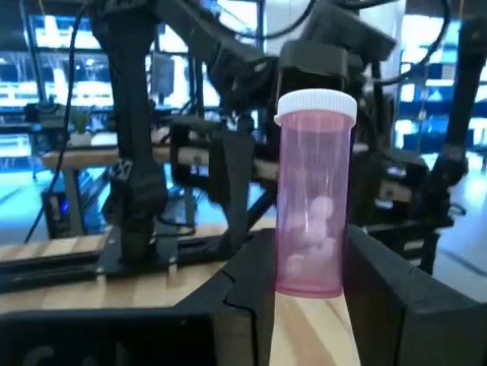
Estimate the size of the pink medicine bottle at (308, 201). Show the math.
Real span ≈ 6.1 cm
Endpoints: (301, 296), (317, 88)
Apparent span = √((317 − 301)² + (296 − 88)²) = 209 px
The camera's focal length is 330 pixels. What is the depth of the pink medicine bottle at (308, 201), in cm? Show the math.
Distance = focal length × real span ÷ apparent span = 330 × 6.1 ÷ 209 = 9.6 cm
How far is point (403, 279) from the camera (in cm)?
7.0
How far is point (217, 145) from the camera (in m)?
0.229
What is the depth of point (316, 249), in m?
0.096
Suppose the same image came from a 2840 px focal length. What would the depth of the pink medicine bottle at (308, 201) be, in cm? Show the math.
Distance = focal length × real span ÷ apparent span = 2840 × 6.1 ÷ 209 = 82.9 cm
